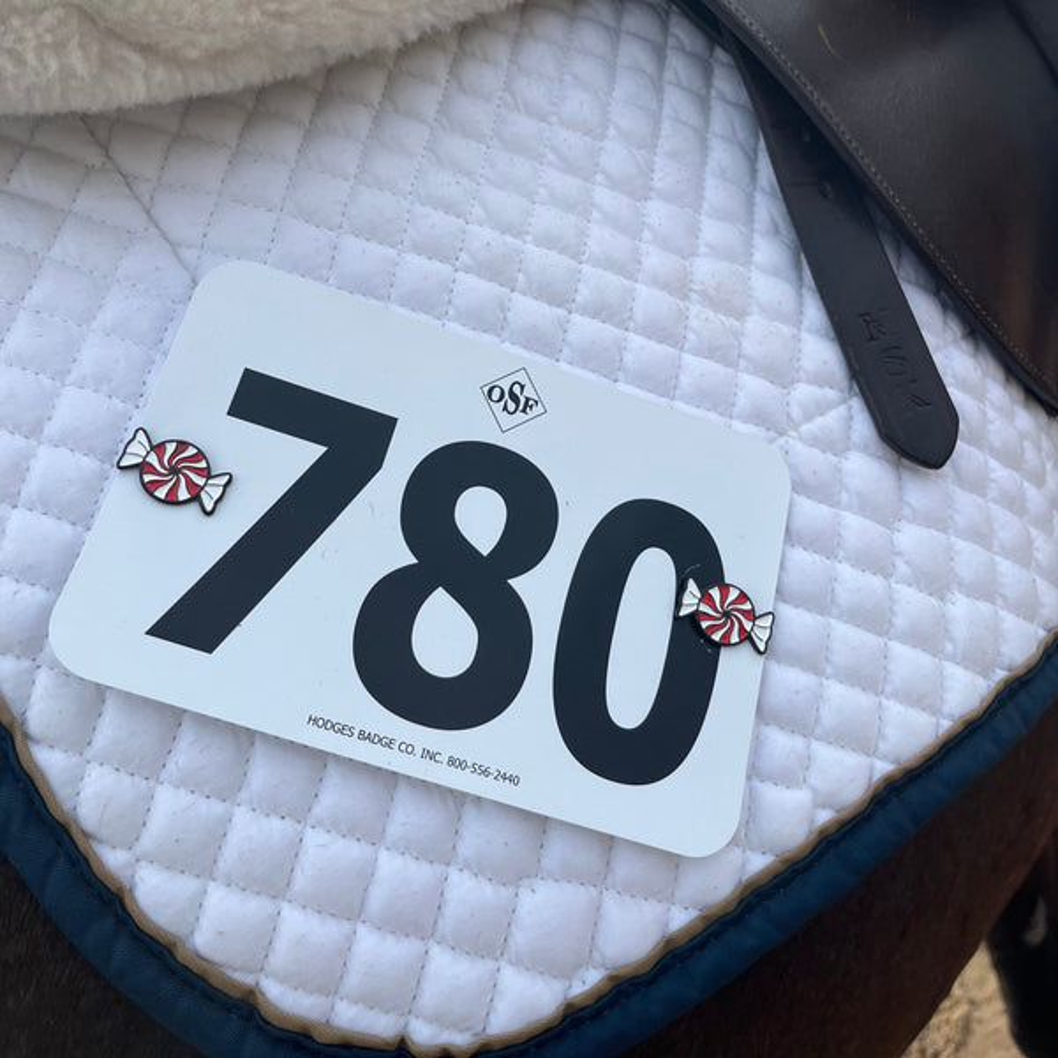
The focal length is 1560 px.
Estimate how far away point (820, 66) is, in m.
0.454
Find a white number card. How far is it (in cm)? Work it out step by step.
Pixel: (438, 561)
Edge pixels: (115, 455), (760, 672)
Apparent size = √((760 − 115)² + (672 − 455)²) = 681 px
Physical size ≈ 17.5 cm
Distance = focal length × physical size ÷ apparent size = 1560 × 17.5 ÷ 681 = 40.1 cm
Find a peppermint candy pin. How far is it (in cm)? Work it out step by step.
Pixel: (173, 471)
Edge pixels: (126, 447), (223, 494)
Apparent size = √((223 − 126)² + (494 − 447)²) = 108 px
Physical size ≈ 2.7 cm
Distance = focal length × physical size ÷ apparent size = 1560 × 2.7 ÷ 108 = 39.0 cm
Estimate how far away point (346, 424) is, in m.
0.407
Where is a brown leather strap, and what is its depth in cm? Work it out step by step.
Pixel: (854, 277)
Edge pixels: (723, 30), (938, 464)
Apparent size = √((938 − 723)² + (464 − 30)²) = 484 px
Physical size ≈ 14.3 cm
Distance = focal length × physical size ÷ apparent size = 1560 × 14.3 ÷ 484 = 46.1 cm
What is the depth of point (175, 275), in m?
0.415
